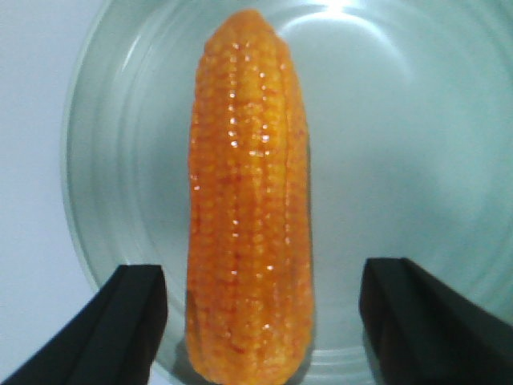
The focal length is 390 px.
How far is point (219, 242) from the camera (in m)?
0.13
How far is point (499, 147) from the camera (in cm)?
14.3
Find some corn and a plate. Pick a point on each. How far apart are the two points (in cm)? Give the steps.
Corn: pixel (250, 297), depth: about 12.3 cm
Plate: pixel (406, 80), depth: about 15.1 cm
Gap in the image plane: about 9.5 cm
Depth gap = 15.1 - 12.3 = 2.8 cm
Total distance = sqrt(gap in the image plane^2 + depth gap^2) = sqrt(9.5^2 + 2.8^2) = 9.9 cm
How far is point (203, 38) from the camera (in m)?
0.17
